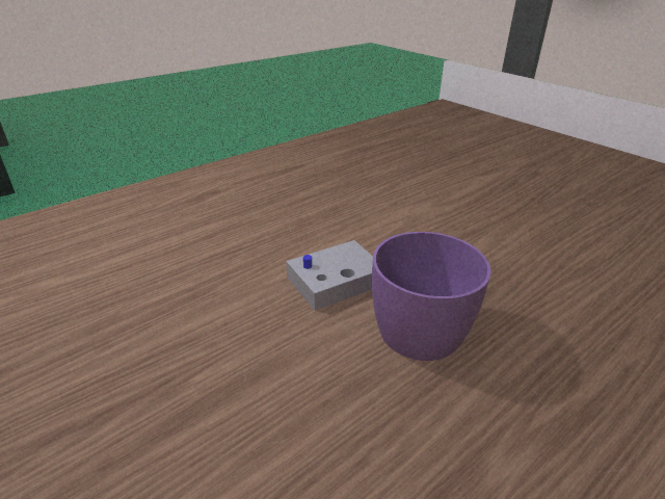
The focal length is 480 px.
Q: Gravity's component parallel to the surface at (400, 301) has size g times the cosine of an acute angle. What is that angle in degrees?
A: 2
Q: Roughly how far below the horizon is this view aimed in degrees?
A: 33
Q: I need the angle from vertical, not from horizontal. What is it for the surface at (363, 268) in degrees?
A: 90
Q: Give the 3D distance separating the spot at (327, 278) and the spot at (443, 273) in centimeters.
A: 15
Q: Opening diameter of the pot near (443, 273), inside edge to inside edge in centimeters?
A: 12
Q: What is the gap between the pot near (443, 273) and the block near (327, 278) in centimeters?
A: 4
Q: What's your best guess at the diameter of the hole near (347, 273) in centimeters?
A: 2
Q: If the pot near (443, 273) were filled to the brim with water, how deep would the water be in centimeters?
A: 9
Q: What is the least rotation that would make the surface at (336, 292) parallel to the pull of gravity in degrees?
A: 1
